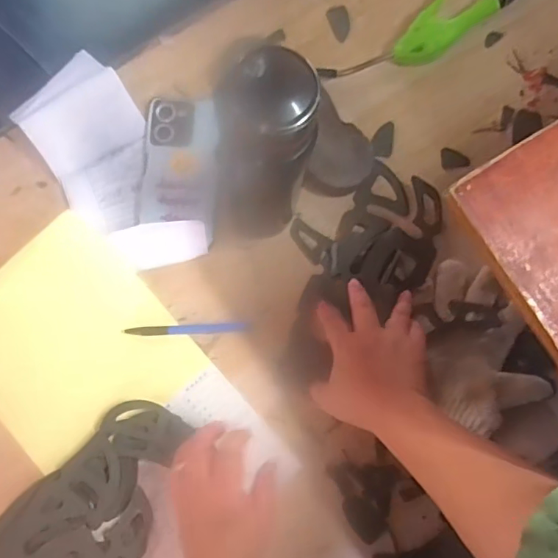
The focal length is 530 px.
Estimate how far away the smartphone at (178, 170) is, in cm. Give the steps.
Opposite edges: (183, 98), (175, 222)
Real span across the view ≈ 13.3 cm
Span in pixels = √((183 − 175)² + (222 − 98)²) = 124 px
Distance = focal length × real span ÷ span in pixels = 530 × 13.3 ÷ 124 = 56.8 cm
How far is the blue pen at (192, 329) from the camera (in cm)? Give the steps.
Opposite edges: (126, 333), (247, 327)
Real span across the view ≈ 12.5 cm
Span in pixels = √((247 − 126)² + (333 − 327)²) = 121 px
Distance = focal length × real span ÷ span in pixels = 530 × 12.5 ÷ 121 = 54.8 cm
